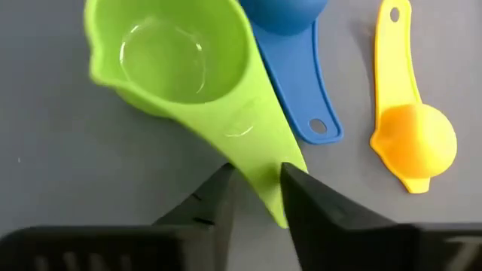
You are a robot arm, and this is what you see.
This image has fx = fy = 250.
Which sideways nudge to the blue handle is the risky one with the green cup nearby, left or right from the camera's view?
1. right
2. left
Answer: 2.
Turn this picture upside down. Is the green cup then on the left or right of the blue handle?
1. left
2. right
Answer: 2.
